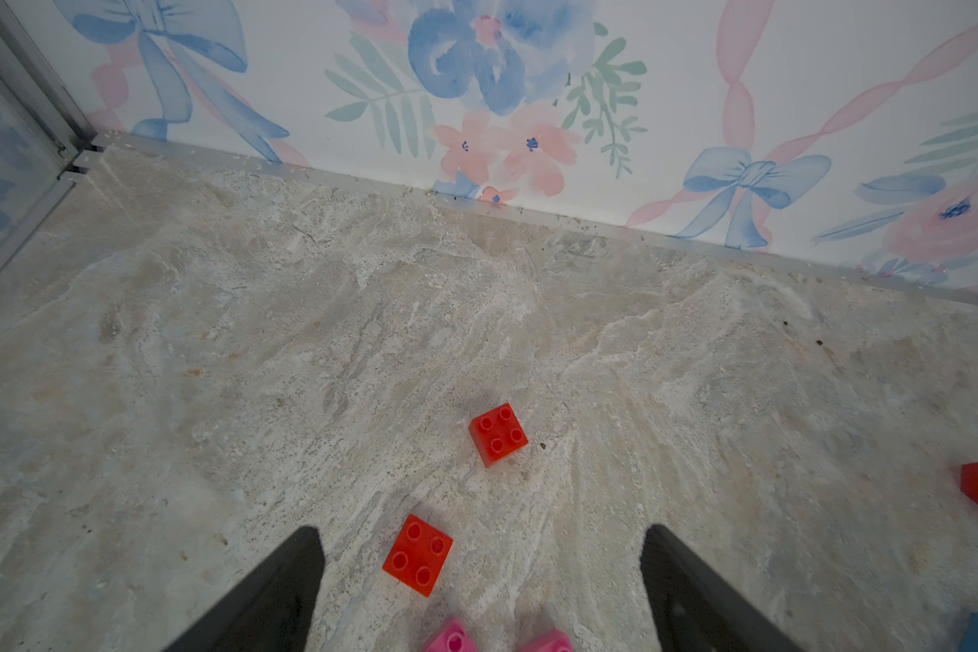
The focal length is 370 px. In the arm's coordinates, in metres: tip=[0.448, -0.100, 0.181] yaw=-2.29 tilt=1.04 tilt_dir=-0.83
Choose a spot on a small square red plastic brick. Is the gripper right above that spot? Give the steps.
Small square red plastic brick: at (417, 558)
Going straight down, the gripper lands at: (438, 559)
Error right in the picture ≈ -0.014 m
Error up in the picture ≈ 0.001 m
Picture right, in the arm's axes = (cos(yaw), sin(yaw)) = (cos(-2.29), sin(-2.29)) = (-0.659, -0.752)
Picture up, in the arm's axes = (-sin(yaw), cos(yaw)) = (0.752, -0.659)
Move = error right · picture right + error up · picture up = -0.014 · (-0.659, -0.752) + 0.001 · (0.752, -0.659) = (0.010, 0.010) m
Target = tip + move = (0.448, -0.100) + (0.010, 0.010) = (0.458, -0.090) m
Length of the move = √(0.010² + 0.010²) = 0.014 m
Lined up (within 0.02 m)? 0.014 < 0.02, so yes
